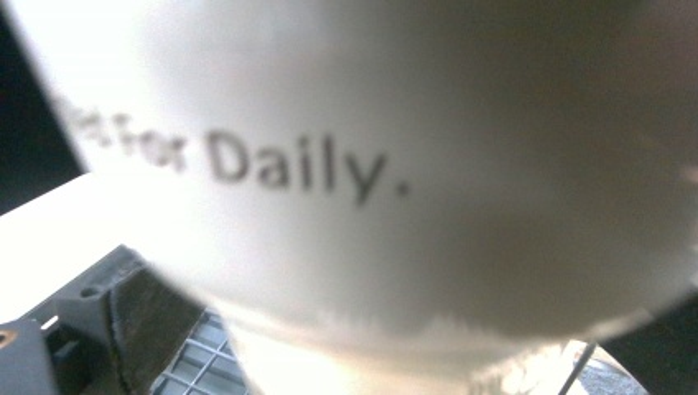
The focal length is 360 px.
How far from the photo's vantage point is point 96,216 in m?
0.372

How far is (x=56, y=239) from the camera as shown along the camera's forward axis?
0.346m

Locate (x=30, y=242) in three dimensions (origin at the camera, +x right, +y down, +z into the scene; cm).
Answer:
(-30.6, 4.3, 34.2)

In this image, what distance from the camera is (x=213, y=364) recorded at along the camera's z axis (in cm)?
20.7

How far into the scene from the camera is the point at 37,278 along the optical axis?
1.001ft

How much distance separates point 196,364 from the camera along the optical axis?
8.09 inches

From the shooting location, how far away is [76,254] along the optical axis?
1.078ft

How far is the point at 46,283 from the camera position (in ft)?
0.984

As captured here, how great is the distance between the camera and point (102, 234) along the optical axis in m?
0.350

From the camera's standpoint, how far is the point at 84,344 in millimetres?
66
